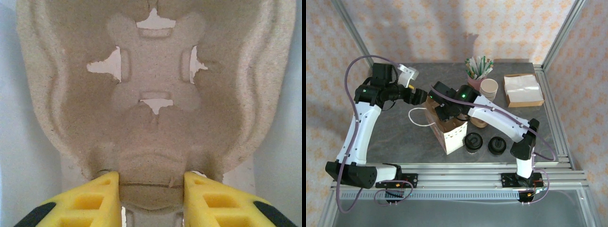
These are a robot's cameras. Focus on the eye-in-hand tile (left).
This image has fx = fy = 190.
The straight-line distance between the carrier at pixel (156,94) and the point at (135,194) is 6.0cm.
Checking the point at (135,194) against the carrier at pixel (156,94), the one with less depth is the point at (135,194).
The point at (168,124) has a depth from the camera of 10.2cm.
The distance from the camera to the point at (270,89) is 7.5cm.
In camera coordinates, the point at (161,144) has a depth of 8.8cm.
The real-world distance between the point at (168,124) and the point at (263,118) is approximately 4.6cm.
